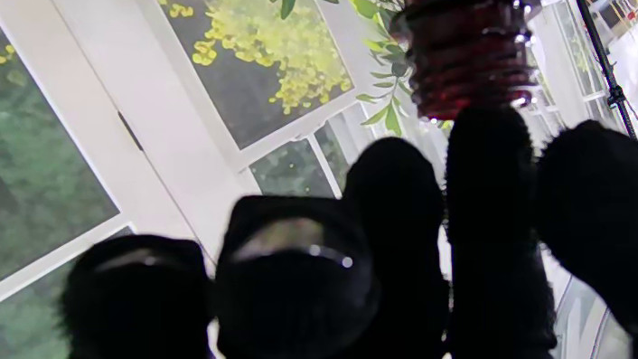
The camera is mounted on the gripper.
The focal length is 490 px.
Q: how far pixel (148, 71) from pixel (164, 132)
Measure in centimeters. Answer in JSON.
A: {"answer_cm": 5.8}
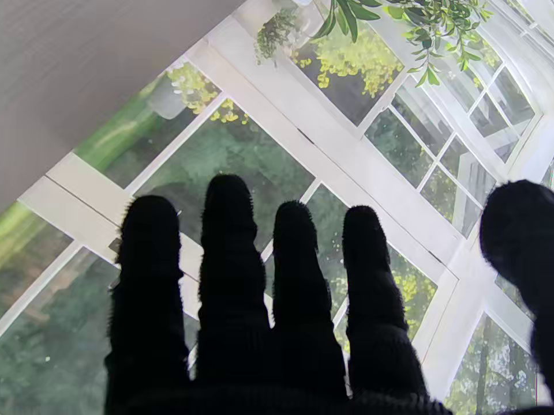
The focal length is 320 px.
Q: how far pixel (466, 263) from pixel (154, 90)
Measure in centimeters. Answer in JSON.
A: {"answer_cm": 69.0}
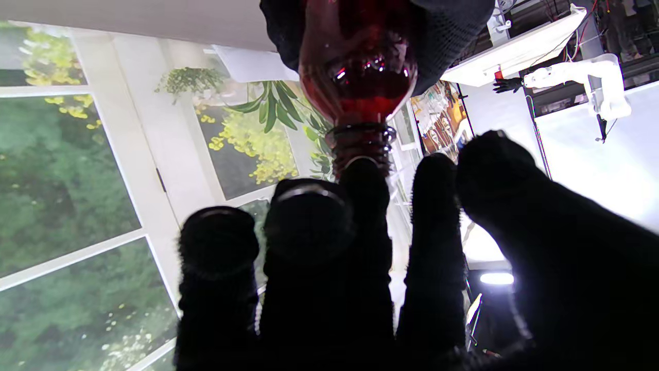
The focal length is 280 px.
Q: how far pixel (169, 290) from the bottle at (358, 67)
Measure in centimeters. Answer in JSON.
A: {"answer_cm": 44.5}
